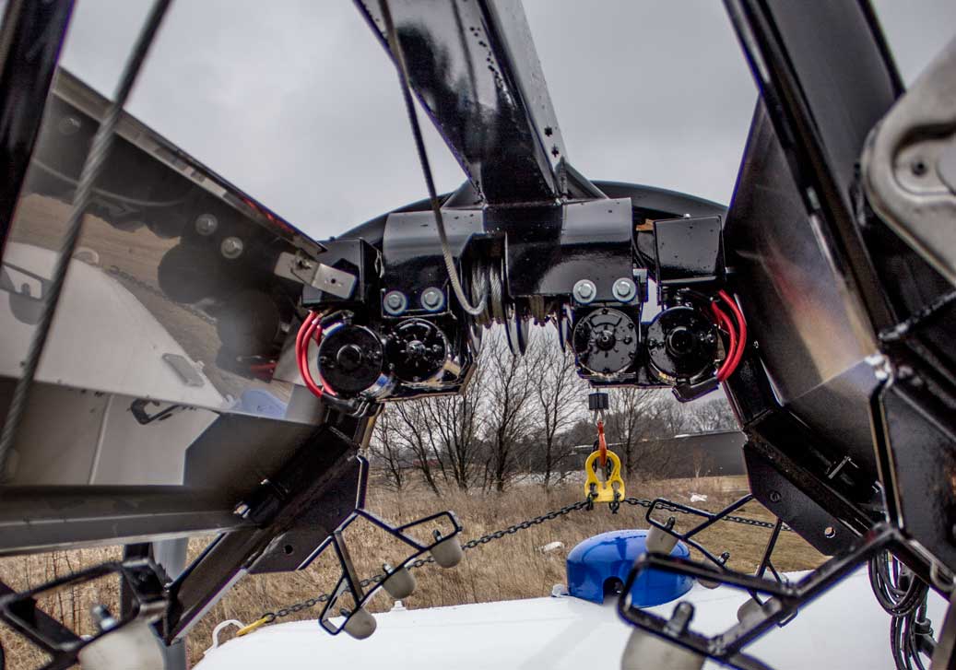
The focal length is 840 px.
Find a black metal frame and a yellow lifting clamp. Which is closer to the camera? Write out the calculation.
Black metal frame: at (350, 570), depth ≈ 198.8 cm
Yellow lifting clamp: at (610, 474), depth ≈ 229.2 cm
Compare the depths: 198.8 < 229.2
Closer to the camera: black metal frame
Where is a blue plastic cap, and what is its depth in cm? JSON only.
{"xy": [616, 567], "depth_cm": 222.9}
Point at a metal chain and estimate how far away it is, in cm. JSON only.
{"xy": [509, 533], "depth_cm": 253.5}
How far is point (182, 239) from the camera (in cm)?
157.5
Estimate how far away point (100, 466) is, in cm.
151.9
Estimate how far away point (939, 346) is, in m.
1.079
